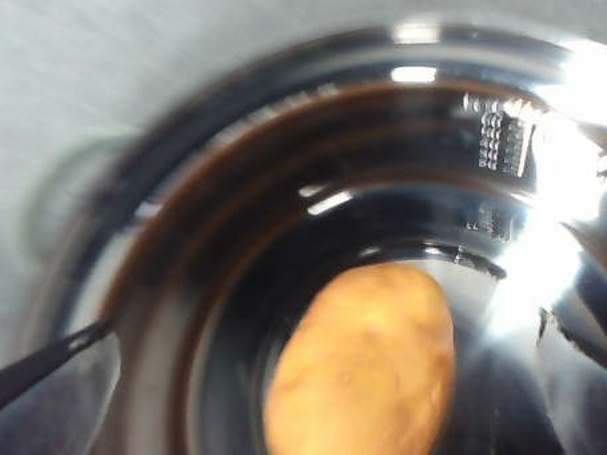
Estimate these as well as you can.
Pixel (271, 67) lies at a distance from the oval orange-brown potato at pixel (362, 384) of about 4.5 inches.
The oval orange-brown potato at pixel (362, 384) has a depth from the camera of 7.6 inches.
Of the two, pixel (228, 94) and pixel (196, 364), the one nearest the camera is pixel (228, 94).
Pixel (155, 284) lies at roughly 9.1 inches from the camera.
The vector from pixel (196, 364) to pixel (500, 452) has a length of 5.2 inches.
